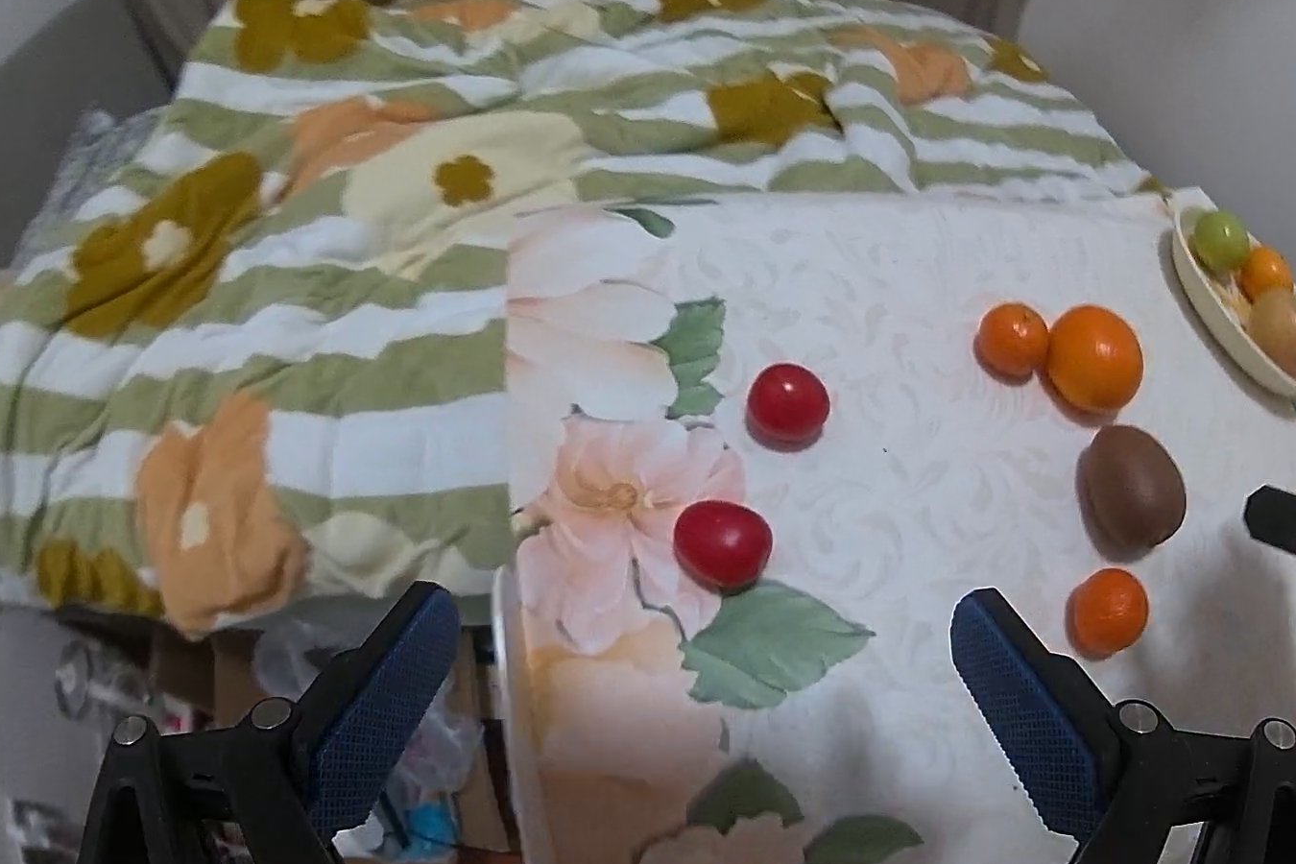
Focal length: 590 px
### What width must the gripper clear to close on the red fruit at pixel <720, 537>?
Maybe 3.4 centimetres.

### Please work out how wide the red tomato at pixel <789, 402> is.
Just about 3.3 centimetres.

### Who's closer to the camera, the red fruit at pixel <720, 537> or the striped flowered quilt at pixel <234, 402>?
The red fruit, I think.

